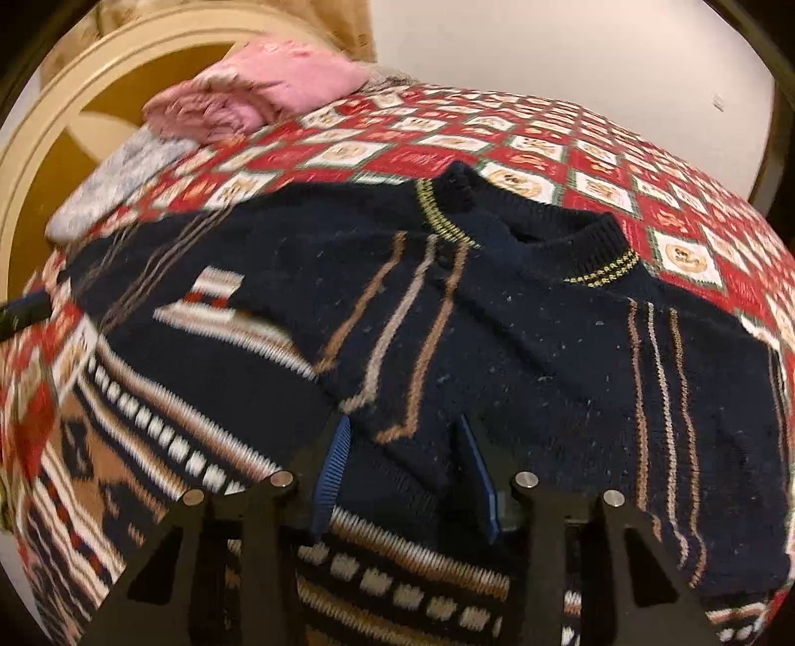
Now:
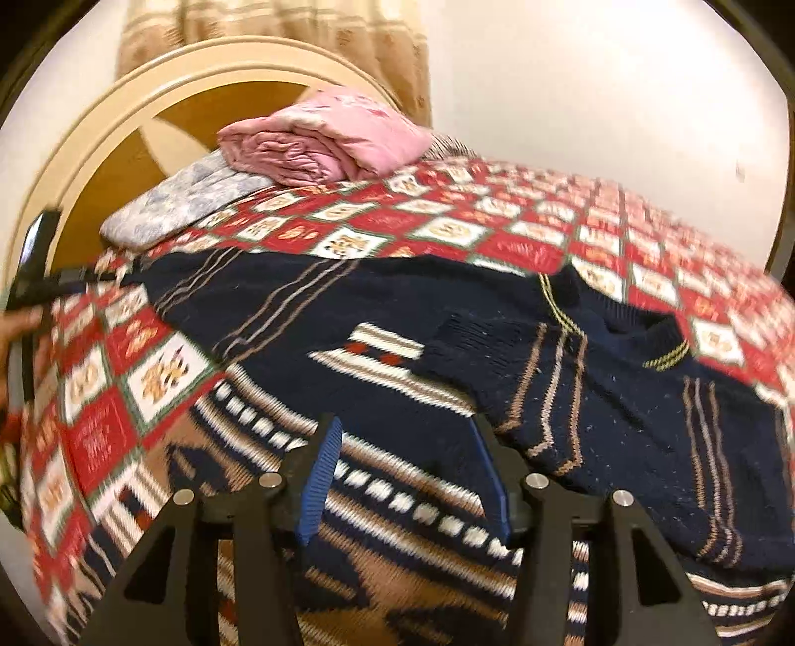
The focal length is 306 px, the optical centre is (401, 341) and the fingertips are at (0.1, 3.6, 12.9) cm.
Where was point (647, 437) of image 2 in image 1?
[552, 389]
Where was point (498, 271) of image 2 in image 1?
[372, 183]
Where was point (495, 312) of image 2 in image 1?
[352, 229]
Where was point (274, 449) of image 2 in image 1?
[117, 411]
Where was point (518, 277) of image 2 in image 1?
[393, 185]
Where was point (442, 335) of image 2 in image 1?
[276, 264]
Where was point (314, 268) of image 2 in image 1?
[195, 222]
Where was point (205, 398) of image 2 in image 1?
[82, 372]
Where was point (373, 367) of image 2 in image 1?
[203, 314]
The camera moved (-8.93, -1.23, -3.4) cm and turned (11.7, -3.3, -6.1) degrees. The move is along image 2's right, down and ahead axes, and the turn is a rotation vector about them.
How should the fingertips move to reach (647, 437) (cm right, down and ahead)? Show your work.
Same point in image 1: (552, 389)
Lens distortion: too large to triangulate
Estimated depth ~ 14.3 cm
Right of the camera ~ 16.0 cm
Down from the camera ~ 6.2 cm
Offset = (right, down, depth) - fingertips = (16.0, 6.2, 14.3) - (0.1, 3.6, 12.9) = (15.9, 2.6, 1.4) cm
Would the fingertips close on that exact spot? no
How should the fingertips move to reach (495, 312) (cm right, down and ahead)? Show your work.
Same point in image 1: (352, 229)
Lens distortion: small
Without the rotation = (352, 229) rotated by (-11.7, 3.3, 6.1) degrees = (380, 293)
Shift in x = 380 - 495 = -115 px
Pixels from centre = 380 - 401 = -21 px
Depth = (focal length * move right - pixels from centre * move ahead) / shift = (306 * (-8.93) - (-21) * (-3.4)) / (-115) = (-2732.58 - 71.4) / (-115) = -2803.98 / (-115) = 24.4 cm
Right of the camera ~ 7.8 cm
Down from the camera ~ -2.4 cm
Offset = (right, down, depth) - fingertips = (7.8, -2.4, 24.4) - (0.1, 3.6, 12.9) = (7.7, -6.0, 11.5) cm
Would the fingertips close on that exact spot? no
